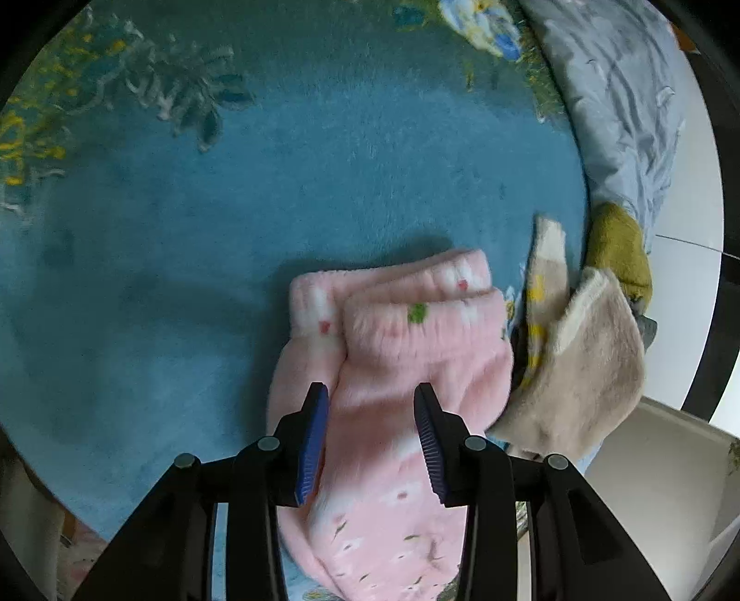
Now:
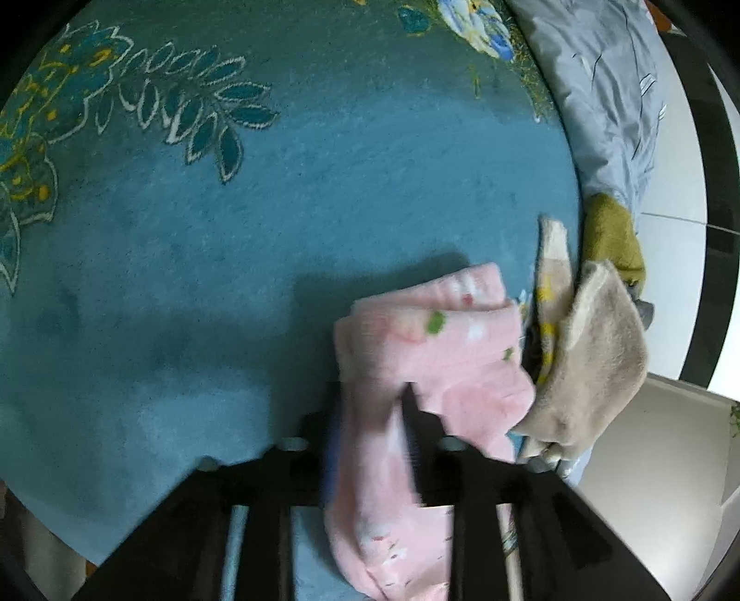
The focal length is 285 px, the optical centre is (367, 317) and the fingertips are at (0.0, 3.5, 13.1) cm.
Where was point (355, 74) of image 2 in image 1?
[336, 62]
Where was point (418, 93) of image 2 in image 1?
[401, 82]
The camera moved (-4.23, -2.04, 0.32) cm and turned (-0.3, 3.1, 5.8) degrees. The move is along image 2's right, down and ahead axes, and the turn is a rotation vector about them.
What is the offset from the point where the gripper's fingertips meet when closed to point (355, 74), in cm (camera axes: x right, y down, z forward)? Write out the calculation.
In image 1: (336, 62)
Lens distortion: too large to triangulate
Depth by eye ≈ 14.1 cm
Right of the camera ≈ -0.8 cm
Down from the camera ≈ -16.6 cm
Offset = (right, down, depth) − fingertips = (-0.8, -16.6, 14.1) − (0.0, 3.5, 13.1) = (-0.8, -20.1, 1.0) cm
Between the fingers? no
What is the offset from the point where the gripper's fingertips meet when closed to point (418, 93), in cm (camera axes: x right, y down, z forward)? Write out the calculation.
In image 1: (401, 82)
Lens distortion: too large to triangulate
Depth by eye ≈ 17.0 cm
Right of the camera ≈ 4.0 cm
Down from the camera ≈ -17.7 cm
Offset = (right, down, depth) − fingertips = (4.0, -17.7, 17.0) − (0.0, 3.5, 13.1) = (4.0, -21.2, 3.9) cm
Between the fingers? no
